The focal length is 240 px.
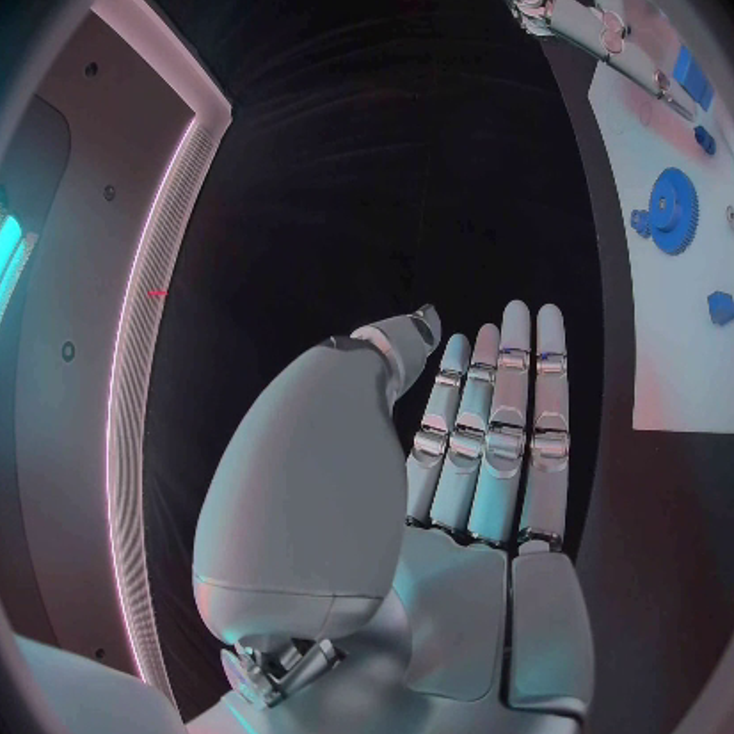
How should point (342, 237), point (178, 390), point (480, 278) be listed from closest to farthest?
point (480, 278) < point (342, 237) < point (178, 390)

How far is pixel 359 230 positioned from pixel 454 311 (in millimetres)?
364

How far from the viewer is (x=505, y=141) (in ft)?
2.08

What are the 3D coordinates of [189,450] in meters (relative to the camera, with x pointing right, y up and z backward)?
(-0.773, -0.276, -0.866)

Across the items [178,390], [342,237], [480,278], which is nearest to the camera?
[480,278]

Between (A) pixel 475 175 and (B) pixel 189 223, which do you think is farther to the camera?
(B) pixel 189 223

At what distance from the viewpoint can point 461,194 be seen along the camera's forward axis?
650 millimetres

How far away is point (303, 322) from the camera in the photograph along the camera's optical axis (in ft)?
2.45

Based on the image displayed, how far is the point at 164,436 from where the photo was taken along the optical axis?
94.2cm

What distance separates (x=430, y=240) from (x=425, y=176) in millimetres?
211

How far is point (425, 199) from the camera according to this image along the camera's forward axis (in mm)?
681

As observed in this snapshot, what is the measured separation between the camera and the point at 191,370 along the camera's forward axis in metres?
0.92

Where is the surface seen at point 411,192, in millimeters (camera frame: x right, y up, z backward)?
(137, 448, -700)

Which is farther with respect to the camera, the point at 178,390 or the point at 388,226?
the point at 178,390

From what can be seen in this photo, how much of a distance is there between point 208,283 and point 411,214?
35.14 inches

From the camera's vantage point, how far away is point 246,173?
3.283 feet

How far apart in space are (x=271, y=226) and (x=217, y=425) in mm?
648

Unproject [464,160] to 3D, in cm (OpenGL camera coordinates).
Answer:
(31.5, 55.6, -66.4)

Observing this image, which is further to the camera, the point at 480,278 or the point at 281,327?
the point at 281,327

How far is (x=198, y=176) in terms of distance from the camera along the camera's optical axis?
1111 mm

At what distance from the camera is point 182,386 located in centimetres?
93.0

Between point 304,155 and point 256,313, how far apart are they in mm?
585

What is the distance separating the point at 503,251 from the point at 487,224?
83 mm
